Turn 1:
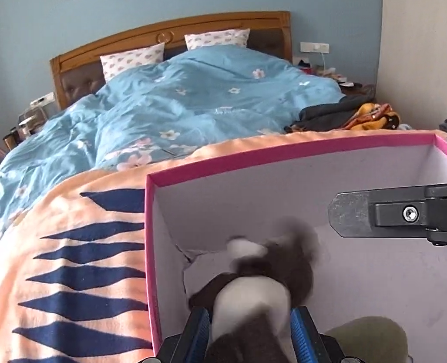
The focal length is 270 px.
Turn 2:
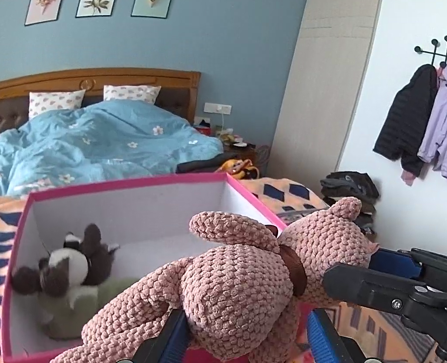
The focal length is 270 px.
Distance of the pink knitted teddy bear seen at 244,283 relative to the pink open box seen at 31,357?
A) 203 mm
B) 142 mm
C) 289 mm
B) 142 mm
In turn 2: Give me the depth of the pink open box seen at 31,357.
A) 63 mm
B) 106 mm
B) 106 mm
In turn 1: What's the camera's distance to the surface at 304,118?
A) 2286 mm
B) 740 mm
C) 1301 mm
B) 740 mm
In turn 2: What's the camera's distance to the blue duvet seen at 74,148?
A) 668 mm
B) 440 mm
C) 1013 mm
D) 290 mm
C) 1013 mm
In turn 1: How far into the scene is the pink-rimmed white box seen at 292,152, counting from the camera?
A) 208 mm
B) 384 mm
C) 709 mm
A) 208 mm
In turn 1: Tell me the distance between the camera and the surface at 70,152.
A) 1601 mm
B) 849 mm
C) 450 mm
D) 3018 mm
B) 849 mm
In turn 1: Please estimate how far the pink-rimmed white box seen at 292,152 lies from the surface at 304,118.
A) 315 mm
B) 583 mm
B) 583 mm
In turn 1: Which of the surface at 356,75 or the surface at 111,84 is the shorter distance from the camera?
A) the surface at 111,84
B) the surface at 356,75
A) the surface at 111,84
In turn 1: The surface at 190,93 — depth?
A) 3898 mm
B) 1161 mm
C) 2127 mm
B) 1161 mm
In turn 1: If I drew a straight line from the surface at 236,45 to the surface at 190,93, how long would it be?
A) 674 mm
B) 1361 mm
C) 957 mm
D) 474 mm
A) 674 mm
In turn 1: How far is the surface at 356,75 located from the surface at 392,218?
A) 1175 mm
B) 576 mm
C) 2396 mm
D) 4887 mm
C) 2396 mm
